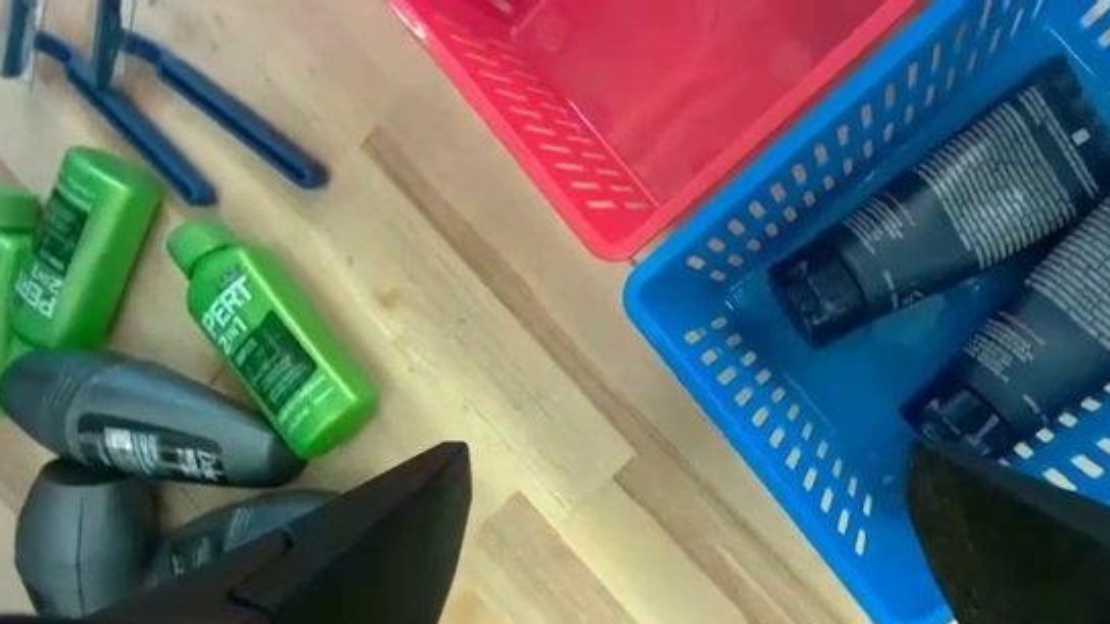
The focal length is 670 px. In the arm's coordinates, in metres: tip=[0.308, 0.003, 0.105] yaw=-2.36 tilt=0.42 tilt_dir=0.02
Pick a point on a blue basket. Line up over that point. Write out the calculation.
Blue basket: pixel (809, 408)
Going straight down, the gripper lands at: (761, 414)
Error right in the image ≈ 0.010 m
Error up in the image ≈ -0.003 m
Image right, in the arm's axes = (cos(yaw), sin(yaw)) = (cos(-2.36), sin(-2.36)) = (-0.710, -0.704)
Image up, in the arm's axes = (-sin(yaw), cos(yaw)) = (0.704, -0.710)
Move = error right * image right + error up * image up = 0.010 * (-0.710, -0.704) + (-0.003) * (0.704, -0.710) = (-0.009, -0.005) m
Target = tip + move = (0.308, 0.003) + (-0.009, -0.005) = (0.299, -0.002) m
Distance to move = sqrt((-0.009)^2 + (-0.005)^2) = 0.010 m
Lined up before moving (within 0.02 m)? 0.010 < 0.02, so yes
